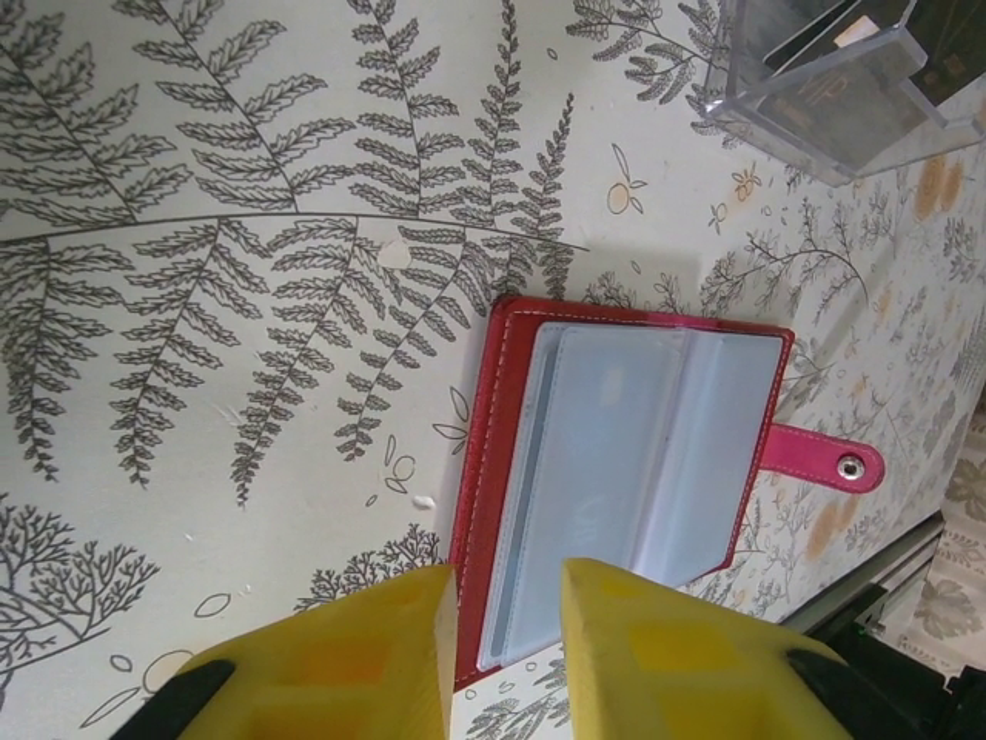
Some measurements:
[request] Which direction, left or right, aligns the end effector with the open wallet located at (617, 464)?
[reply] Right.
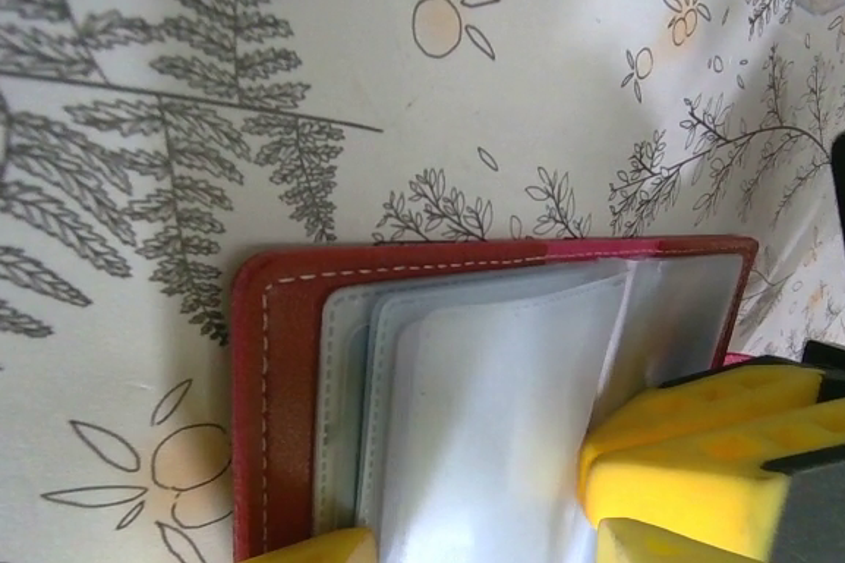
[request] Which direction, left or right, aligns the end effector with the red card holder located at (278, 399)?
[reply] Left.
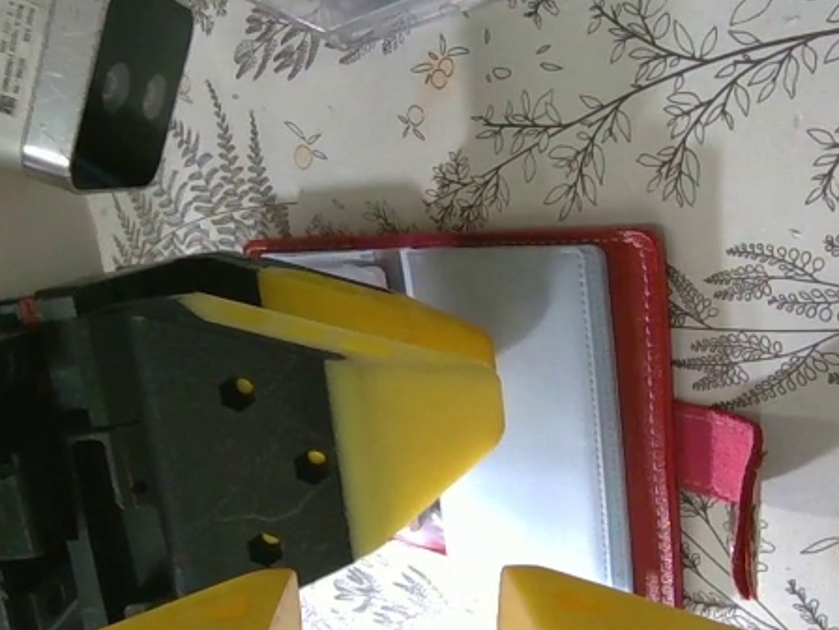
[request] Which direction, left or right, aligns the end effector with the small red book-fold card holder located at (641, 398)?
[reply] Right.
